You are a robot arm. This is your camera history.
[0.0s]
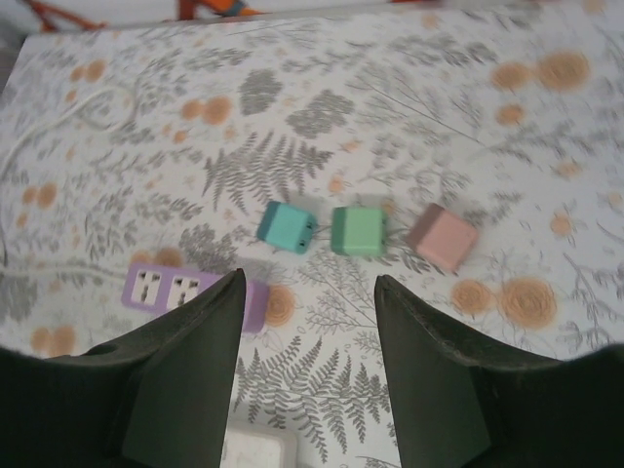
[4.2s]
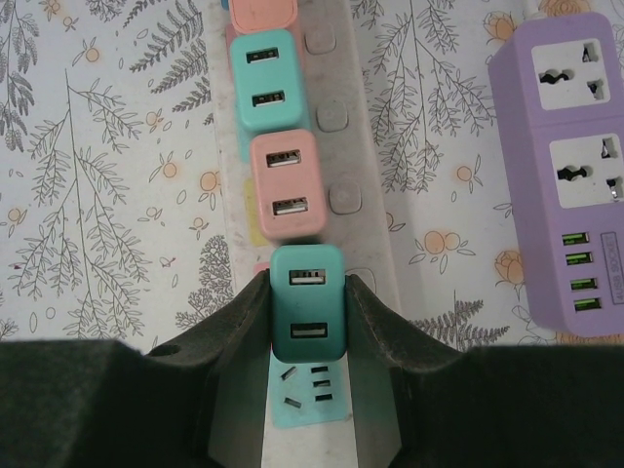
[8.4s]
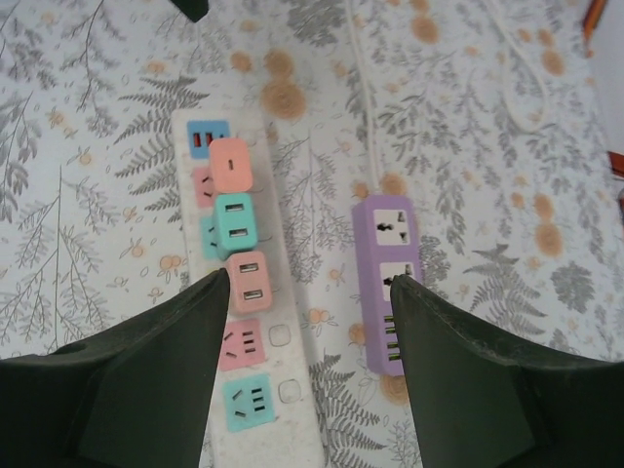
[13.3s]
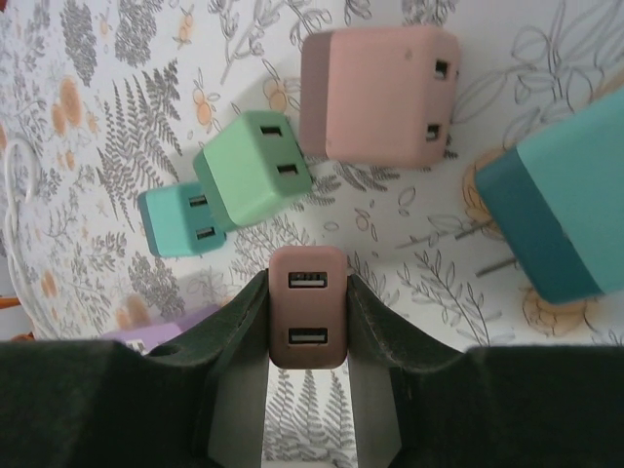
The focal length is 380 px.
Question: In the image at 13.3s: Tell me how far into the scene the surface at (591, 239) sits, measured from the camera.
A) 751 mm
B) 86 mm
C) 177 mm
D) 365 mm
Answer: B

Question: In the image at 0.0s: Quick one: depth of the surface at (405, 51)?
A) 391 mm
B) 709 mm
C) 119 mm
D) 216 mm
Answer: A

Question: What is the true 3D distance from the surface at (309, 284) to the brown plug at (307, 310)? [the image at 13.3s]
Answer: 9 mm

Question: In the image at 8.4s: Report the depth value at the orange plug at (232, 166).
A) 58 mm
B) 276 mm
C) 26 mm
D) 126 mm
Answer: B

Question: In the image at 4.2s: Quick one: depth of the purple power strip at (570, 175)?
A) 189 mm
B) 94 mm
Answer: A

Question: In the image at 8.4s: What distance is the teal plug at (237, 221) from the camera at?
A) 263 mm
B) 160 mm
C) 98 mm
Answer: A

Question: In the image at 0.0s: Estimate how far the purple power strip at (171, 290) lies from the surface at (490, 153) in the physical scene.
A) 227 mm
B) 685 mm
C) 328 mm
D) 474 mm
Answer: C

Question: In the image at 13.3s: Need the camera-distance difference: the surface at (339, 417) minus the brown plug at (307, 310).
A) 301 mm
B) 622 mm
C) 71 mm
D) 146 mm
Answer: C

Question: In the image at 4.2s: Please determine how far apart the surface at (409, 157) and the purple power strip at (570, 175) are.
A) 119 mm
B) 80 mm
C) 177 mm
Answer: B

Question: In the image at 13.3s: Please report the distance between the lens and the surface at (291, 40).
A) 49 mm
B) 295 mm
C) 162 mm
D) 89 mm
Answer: C

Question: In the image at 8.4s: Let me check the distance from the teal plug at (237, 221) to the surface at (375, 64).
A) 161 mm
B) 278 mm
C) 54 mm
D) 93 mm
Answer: B

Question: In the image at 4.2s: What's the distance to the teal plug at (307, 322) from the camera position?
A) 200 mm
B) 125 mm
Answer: B

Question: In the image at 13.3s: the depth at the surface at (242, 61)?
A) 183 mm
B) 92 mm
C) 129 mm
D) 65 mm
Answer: A

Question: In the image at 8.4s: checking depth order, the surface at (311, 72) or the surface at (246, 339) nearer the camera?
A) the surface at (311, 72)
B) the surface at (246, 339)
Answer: B

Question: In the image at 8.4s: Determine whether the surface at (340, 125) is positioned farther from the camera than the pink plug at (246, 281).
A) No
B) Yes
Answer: B

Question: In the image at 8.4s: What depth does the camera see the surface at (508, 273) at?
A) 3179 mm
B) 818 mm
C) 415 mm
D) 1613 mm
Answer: C

